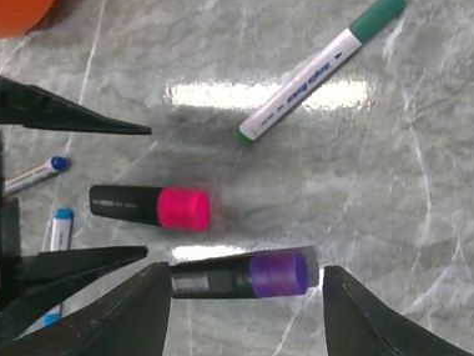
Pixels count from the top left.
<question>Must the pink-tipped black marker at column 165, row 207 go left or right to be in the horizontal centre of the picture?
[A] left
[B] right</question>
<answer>B</answer>
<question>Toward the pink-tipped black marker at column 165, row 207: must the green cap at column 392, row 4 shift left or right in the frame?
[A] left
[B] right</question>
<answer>A</answer>
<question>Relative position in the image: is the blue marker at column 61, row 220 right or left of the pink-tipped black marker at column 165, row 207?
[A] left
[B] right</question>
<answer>A</answer>
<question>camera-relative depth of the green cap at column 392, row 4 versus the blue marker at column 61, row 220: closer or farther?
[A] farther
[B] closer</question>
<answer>B</answer>
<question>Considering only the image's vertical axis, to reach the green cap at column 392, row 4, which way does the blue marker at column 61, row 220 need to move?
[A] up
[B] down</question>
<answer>A</answer>
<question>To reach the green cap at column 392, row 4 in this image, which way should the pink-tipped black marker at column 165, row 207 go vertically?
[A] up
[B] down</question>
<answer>A</answer>
